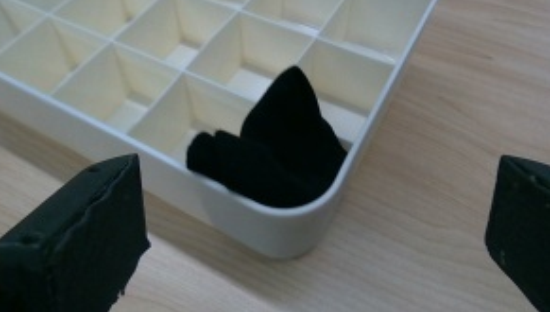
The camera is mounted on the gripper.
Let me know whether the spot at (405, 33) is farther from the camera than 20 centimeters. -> Yes
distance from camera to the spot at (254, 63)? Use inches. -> The camera is 12.1 inches from the spot at (254, 63).
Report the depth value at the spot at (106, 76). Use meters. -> Roughly 0.266 meters.
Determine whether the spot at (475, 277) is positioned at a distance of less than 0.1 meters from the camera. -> No
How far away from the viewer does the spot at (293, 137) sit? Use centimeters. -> Maybe 21.3 centimeters.
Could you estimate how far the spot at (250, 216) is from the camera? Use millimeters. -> Depth: 178 millimeters.
